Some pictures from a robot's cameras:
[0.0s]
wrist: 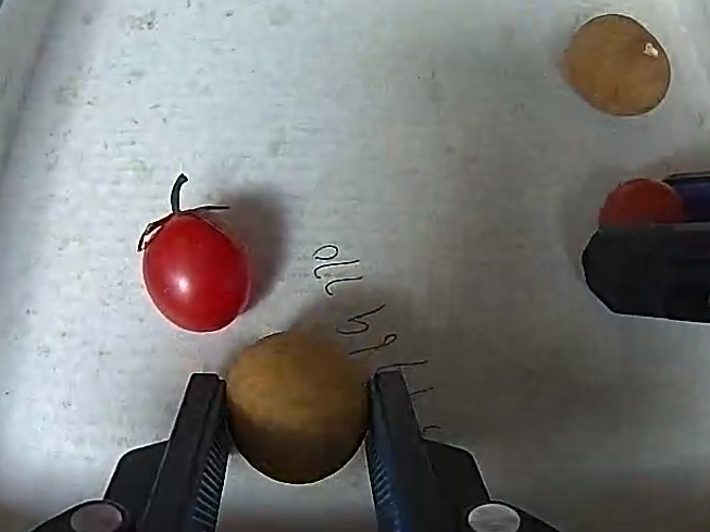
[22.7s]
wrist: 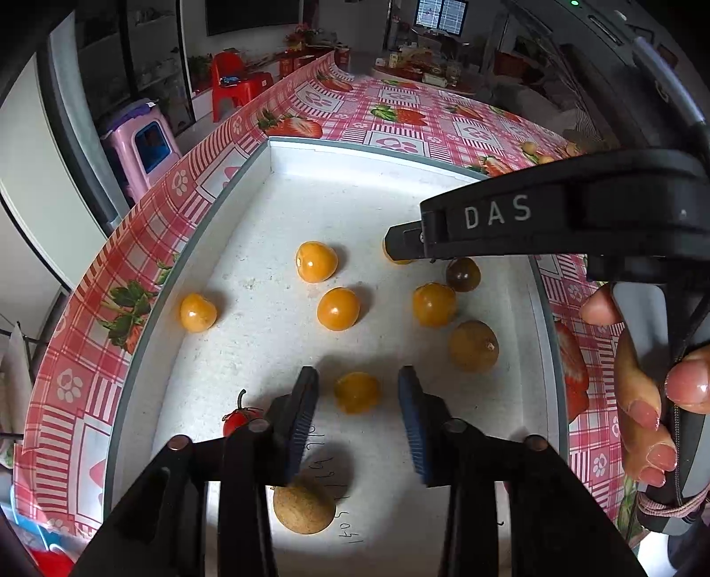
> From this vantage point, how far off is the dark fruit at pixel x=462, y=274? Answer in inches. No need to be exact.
6 in
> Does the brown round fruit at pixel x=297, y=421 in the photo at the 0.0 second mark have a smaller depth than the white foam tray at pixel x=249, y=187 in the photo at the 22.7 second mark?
yep
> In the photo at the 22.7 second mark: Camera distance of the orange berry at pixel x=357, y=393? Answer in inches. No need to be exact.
4 in
